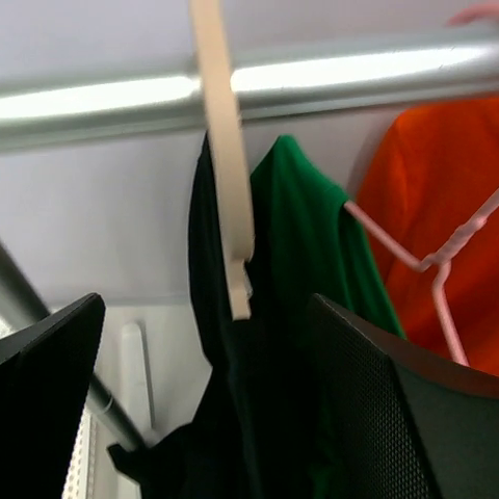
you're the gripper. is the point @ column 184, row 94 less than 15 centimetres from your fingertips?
Yes.

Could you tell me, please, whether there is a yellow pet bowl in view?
No, there is no yellow pet bowl in view.

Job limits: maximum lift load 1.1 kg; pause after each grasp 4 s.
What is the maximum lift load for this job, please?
The maximum lift load is 1.1 kg.

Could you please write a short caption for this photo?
Garments hanging beneath a metal rail

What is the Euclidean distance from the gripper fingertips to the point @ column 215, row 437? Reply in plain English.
The gap between the jaw tips and the point @ column 215, row 437 is about 31.9 centimetres.

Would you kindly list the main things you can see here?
Metal rail, hangers, black, green and orange fabric, dark gripper fingers

